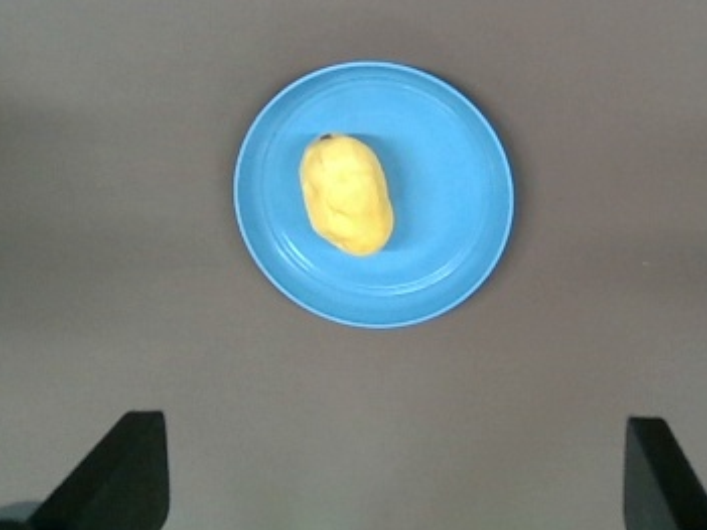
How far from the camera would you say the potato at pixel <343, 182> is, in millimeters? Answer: approx. 512 mm
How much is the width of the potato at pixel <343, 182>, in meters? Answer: approx. 0.054 m
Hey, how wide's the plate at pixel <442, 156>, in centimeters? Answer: approx. 19.9 cm
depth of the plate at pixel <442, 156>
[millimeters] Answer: approx. 557 mm
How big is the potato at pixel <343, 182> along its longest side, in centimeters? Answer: approx. 8.6 cm
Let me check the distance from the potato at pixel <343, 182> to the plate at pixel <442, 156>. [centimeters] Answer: approx. 8.0 cm
